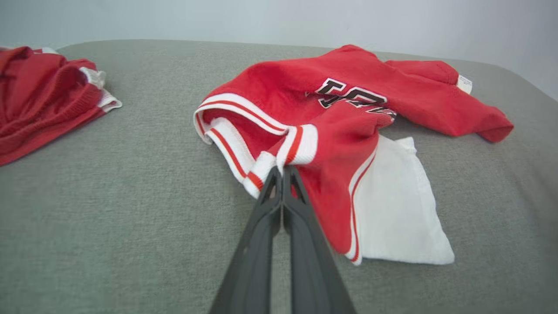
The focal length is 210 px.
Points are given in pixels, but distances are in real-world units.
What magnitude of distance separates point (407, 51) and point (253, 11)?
46.3 cm

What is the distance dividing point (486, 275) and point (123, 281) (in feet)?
0.959

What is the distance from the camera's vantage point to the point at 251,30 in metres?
0.515

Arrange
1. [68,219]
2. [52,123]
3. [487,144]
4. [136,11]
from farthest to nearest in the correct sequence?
1. [136,11]
2. [487,144]
3. [52,123]
4. [68,219]

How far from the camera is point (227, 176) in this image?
7.50 inches

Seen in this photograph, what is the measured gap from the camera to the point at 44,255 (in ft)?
0.461

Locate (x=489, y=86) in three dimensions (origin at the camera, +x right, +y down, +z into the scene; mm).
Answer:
(418, -125, 402)

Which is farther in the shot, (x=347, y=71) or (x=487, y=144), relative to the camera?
(x=487, y=144)

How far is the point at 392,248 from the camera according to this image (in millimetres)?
168

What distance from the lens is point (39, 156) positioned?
183 mm

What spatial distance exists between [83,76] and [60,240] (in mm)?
154

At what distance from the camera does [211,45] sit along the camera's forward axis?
0.361m

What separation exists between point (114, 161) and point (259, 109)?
138 millimetres

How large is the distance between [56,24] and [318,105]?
615 mm

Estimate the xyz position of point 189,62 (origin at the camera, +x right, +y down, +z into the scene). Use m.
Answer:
(-0.126, -0.125, 0.303)

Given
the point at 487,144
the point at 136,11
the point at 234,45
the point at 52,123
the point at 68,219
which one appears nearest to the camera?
the point at 68,219

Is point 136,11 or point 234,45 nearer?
point 234,45

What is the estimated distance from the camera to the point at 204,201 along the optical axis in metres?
0.176

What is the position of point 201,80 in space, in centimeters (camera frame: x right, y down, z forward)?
(-9.8, -8.9, 27.3)

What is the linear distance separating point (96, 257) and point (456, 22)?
88.4 cm

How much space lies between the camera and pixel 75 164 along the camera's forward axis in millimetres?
181

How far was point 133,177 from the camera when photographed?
18.0 centimetres

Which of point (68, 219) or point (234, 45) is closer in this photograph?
point (68, 219)
